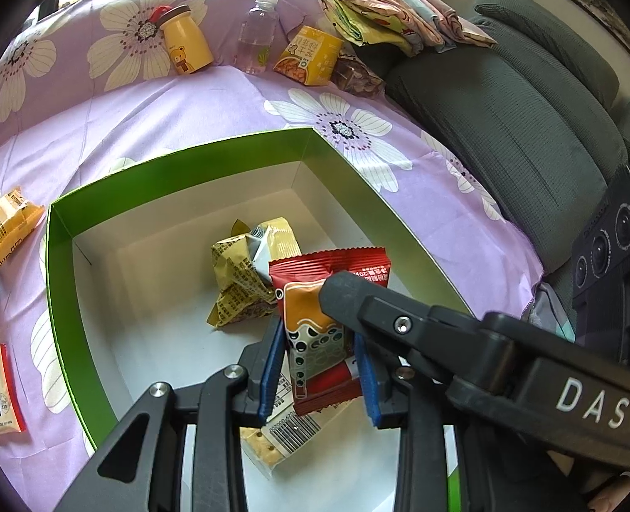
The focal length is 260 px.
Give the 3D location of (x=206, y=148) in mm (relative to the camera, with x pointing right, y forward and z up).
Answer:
(-70, 143, 69)

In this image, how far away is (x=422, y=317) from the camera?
6.5 cm

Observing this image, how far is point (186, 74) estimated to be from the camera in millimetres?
306

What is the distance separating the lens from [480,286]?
282 mm

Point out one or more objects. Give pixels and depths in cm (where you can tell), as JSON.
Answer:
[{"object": "grey sofa", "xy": [521, 126], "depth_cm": 38.3}, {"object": "red snack packet", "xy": [322, 321]}, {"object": "barcode", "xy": [293, 437], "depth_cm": 11.7}, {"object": "green-walled box", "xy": [60, 303]}, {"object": "crumpled yellow packet", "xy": [242, 280], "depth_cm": 13.0}, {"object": "yellow jar", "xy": [185, 50]}]

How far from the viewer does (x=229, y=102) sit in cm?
28.4

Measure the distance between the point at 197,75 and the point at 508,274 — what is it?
23.76 inches

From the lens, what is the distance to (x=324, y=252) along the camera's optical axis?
119mm

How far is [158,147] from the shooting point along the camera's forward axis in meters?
0.21

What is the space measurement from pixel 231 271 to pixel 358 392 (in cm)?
9.3

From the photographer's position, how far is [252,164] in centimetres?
18.1

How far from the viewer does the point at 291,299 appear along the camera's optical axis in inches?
4.23

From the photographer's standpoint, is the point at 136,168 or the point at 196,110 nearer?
the point at 136,168

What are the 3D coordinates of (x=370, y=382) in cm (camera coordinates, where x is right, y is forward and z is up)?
(1.8, 7.4, -4.1)

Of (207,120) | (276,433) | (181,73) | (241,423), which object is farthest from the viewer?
(181,73)

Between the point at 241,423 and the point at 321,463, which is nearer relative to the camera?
the point at 241,423

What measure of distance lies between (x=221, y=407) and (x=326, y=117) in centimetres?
39.3

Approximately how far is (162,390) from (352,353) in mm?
88
